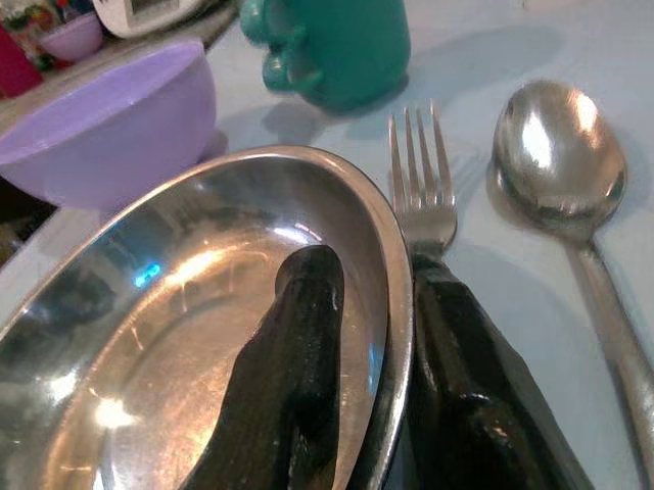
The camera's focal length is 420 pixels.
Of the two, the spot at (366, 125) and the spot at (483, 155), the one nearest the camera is the spot at (483, 155).
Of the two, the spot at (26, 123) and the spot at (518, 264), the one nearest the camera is the spot at (518, 264).
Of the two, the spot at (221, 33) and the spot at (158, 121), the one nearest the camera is the spot at (158, 121).
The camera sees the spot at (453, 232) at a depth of 13.9 cm.
